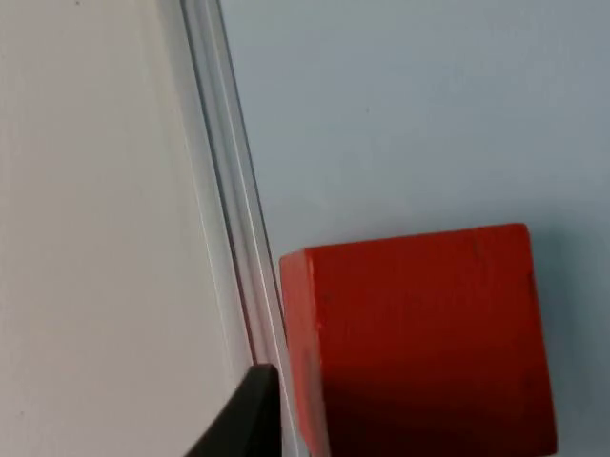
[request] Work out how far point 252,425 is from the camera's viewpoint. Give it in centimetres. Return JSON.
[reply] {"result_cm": 8.7}
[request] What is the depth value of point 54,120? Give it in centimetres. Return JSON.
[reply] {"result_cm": 17.3}
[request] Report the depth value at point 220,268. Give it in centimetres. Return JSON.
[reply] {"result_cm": 17.6}
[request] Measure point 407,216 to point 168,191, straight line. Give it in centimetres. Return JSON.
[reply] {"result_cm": 7.5}
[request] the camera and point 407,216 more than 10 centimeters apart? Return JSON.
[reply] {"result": true}
